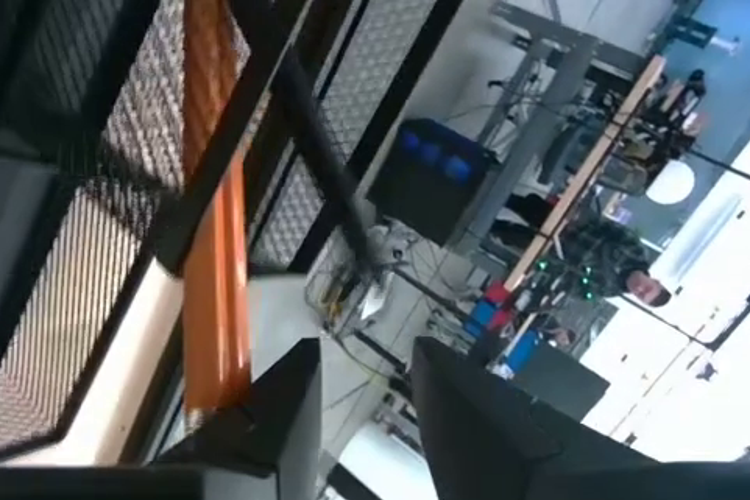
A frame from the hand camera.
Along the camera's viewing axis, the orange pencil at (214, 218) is 9 cm out.
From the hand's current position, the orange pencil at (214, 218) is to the left.
